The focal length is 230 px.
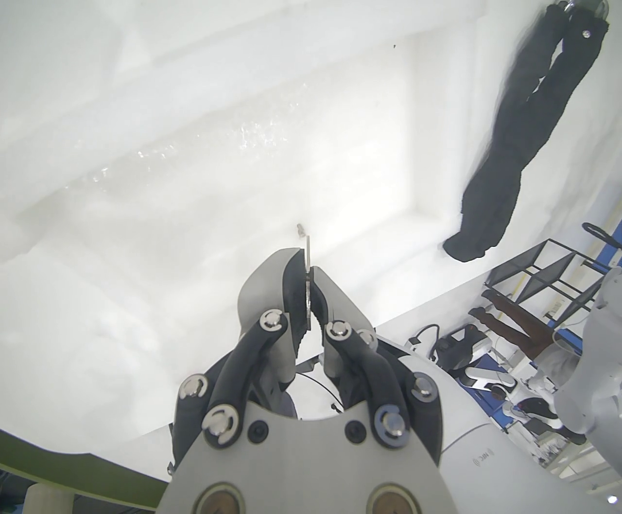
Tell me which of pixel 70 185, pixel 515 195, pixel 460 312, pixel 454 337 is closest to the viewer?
pixel 70 185

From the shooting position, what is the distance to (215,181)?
0.128 m

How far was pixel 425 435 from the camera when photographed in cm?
5.9

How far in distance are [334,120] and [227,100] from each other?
63mm

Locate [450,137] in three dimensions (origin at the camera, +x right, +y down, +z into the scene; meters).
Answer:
(0.108, -0.097, 0.169)

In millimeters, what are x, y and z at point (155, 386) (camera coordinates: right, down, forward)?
(-140, 111, 207)

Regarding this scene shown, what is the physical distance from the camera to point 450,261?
0.319m

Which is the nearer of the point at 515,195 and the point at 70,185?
the point at 70,185

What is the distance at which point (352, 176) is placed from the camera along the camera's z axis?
0.166 m

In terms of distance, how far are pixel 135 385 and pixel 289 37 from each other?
0.905 feet

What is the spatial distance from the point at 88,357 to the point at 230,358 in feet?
0.527

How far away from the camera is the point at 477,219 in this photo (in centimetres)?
24.6

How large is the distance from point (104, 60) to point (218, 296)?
0.138 m

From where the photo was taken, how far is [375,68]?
13.9cm

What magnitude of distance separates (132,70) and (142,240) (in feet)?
0.266

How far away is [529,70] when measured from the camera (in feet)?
0.570

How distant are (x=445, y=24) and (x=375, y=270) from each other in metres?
0.167

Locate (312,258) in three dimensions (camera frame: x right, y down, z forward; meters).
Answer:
(0.005, -0.006, 0.187)

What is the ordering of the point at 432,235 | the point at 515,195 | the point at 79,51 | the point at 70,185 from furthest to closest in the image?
the point at 515,195, the point at 432,235, the point at 70,185, the point at 79,51

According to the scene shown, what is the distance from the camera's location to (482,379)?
2345mm

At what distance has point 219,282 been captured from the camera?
162 millimetres

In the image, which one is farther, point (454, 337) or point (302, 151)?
point (454, 337)

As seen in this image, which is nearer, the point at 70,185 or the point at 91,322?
the point at 70,185
